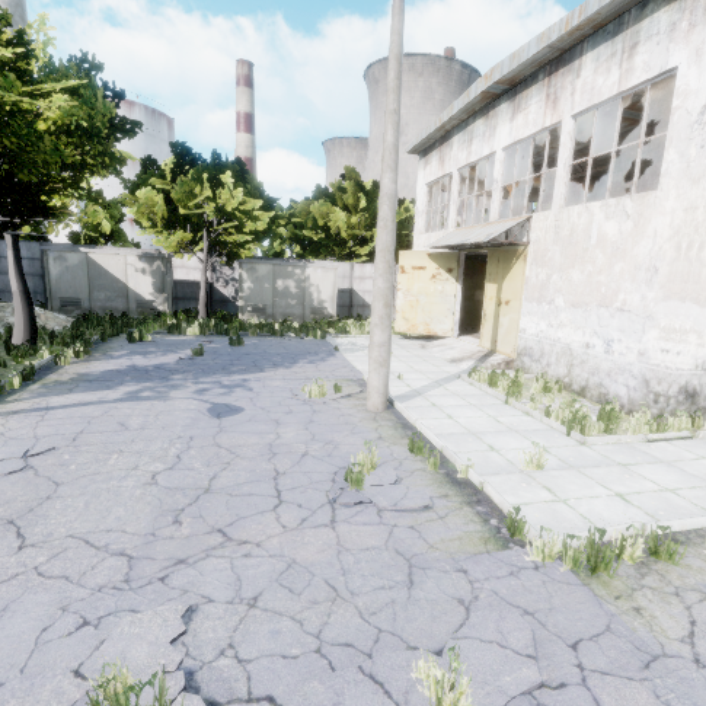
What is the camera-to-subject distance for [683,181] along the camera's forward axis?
9784 millimetres

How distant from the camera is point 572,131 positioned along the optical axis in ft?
45.0

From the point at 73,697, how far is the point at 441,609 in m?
2.97

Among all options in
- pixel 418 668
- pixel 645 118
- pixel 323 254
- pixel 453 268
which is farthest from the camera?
pixel 323 254

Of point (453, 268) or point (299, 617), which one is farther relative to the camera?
point (453, 268)

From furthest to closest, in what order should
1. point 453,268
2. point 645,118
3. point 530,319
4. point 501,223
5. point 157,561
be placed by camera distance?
point 453,268
point 501,223
point 530,319
point 645,118
point 157,561

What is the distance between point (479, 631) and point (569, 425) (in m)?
6.39

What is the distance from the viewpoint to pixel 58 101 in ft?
39.6

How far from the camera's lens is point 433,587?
460 cm

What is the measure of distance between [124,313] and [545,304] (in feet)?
66.1

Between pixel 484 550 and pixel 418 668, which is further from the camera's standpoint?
pixel 484 550

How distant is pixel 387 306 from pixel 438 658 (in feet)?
24.8

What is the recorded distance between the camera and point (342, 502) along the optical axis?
6.16 m

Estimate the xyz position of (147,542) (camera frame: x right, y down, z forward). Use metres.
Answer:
(-2.28, 2.14, 5.37)

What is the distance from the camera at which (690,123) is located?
9664 mm

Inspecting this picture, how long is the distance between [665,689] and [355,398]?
8869 mm

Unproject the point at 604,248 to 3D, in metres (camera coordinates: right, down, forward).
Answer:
(6.78, -2.80, 12.06)

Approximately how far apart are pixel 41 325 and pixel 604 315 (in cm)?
1976

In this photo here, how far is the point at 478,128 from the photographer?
19.4 m

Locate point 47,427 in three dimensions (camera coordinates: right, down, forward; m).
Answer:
(-5.54, 1.38, 9.01)

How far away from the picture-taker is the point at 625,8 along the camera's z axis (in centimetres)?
1152

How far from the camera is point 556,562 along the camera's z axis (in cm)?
503

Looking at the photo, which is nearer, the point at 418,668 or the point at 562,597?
the point at 418,668
